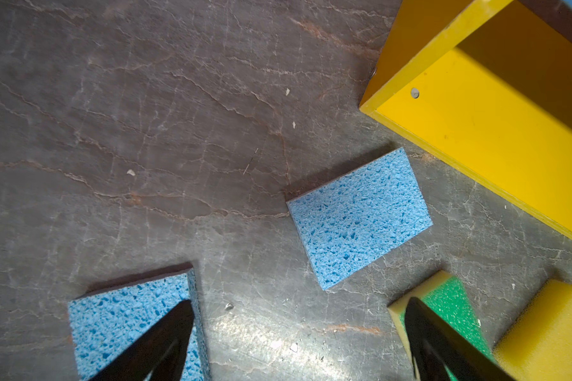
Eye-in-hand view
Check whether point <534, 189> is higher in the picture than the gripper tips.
Yes
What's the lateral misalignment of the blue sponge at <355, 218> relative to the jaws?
Right: 5.0 cm
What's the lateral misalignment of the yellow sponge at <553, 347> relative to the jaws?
Right: 24.4 cm
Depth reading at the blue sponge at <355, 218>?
18.9 cm
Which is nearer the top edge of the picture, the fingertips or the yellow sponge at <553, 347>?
The fingertips
